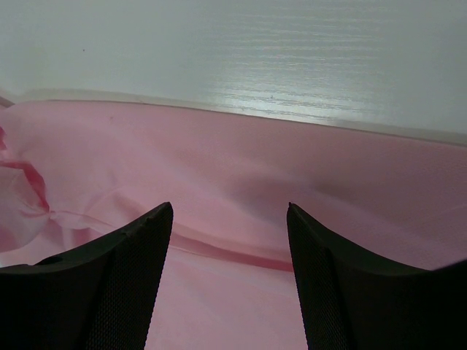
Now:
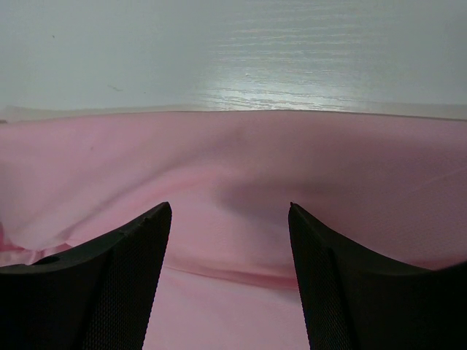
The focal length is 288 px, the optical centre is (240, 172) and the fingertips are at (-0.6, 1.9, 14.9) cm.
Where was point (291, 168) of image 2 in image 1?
[296, 169]
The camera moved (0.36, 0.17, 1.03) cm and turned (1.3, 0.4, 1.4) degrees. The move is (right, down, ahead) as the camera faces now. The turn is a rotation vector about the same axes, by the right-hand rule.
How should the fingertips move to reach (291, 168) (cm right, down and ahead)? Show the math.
Same point in image 1: (296, 169)
Lens distortion: small
Corrected for the turn = (296, 169) rotated by (-1.3, -0.4, -1.4) degrees = (294, 174)
Disparity in y = 174 - 168 = 6 px, too small to triangulate
Estimated depth: about 15.4 cm
Right of the camera = (x - centre x) * depth / focal length = (291 - 240) * 15.4 / 288 = 2.7 cm
Down from the camera = (y - centre y) * depth / focal length = (168 - 172) * 15.4 / 288 = -0.2 cm
From the fingertips = (right, down, depth) - fingertips = (2.7, -0.2, 15.4) - (-0.6, 1.9, 14.9) = (3.3, -2.1, 0.5) cm
Is that point where the fingertips would close? no
